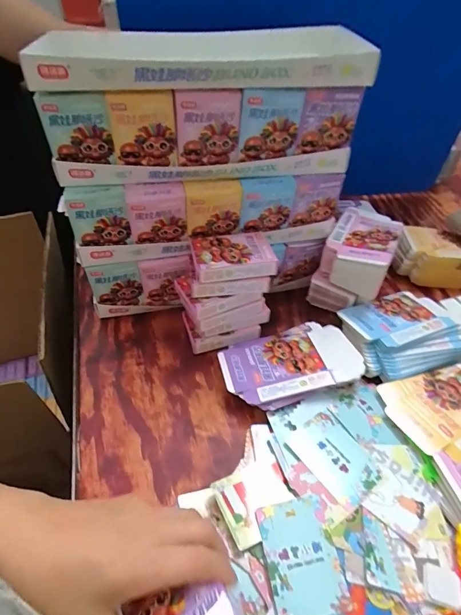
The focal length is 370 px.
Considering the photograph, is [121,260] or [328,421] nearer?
[328,421]

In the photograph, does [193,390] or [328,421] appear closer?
[328,421]

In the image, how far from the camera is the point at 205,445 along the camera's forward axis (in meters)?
0.41

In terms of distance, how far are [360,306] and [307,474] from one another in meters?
0.24

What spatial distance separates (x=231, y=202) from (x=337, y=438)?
0.29 metres

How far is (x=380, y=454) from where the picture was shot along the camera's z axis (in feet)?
1.28

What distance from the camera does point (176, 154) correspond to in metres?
0.41

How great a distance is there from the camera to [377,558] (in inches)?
12.67

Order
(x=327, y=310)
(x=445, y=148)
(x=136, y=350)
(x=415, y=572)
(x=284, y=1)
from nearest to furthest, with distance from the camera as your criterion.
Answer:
(x=415, y=572)
(x=284, y=1)
(x=136, y=350)
(x=327, y=310)
(x=445, y=148)

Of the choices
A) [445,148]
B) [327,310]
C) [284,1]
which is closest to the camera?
[284,1]

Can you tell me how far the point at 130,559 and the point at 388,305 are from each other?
1.400 feet

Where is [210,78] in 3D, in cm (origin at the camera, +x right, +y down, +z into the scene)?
(-1.9, -21.7, 35.3)

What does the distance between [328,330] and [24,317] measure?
1.630 ft

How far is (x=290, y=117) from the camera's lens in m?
0.40

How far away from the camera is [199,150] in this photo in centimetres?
40.7

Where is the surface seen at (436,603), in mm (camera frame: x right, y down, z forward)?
(169, 243, 307)

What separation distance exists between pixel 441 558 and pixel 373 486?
0.07m

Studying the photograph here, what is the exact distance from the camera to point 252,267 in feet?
1.39

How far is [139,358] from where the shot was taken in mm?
492

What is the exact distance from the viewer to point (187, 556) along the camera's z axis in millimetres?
256

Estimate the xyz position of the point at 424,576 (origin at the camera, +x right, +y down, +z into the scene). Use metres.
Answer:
(0.166, 0.230, 0.318)

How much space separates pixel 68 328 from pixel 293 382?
0.51 m
